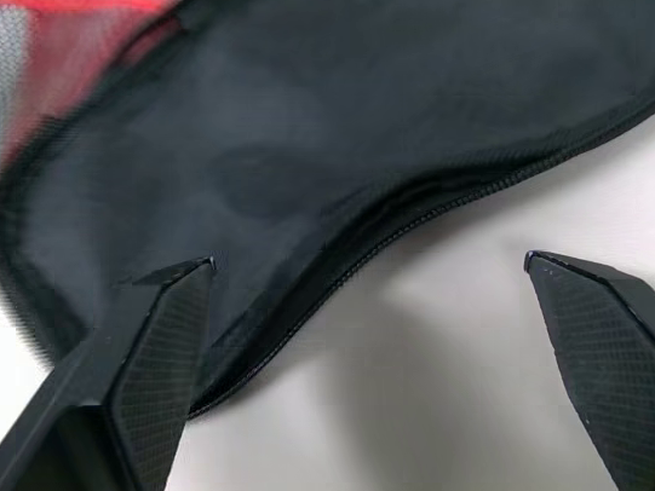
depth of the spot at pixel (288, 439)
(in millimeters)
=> 118 mm
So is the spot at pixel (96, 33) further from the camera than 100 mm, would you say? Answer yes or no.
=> Yes
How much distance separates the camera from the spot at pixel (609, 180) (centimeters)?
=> 12.6 cm
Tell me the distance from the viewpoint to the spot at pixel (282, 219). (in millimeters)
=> 141 mm
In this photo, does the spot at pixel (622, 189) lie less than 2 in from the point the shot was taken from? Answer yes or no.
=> No
